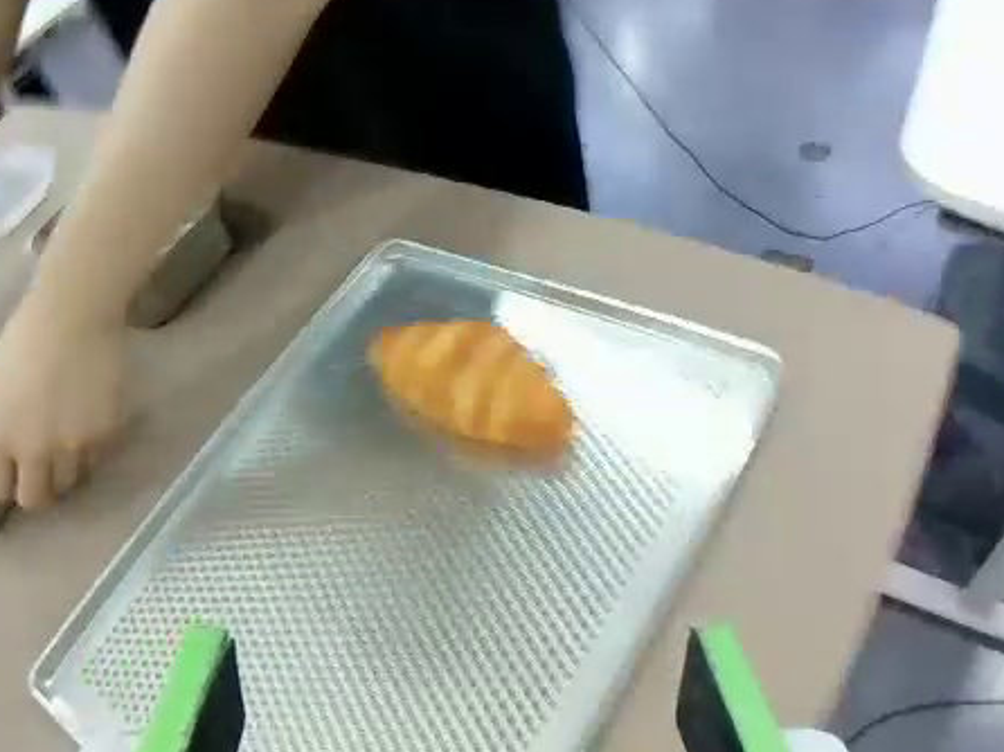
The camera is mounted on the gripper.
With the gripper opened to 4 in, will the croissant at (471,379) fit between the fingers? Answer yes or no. yes
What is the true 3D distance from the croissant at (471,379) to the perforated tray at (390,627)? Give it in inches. 5.7
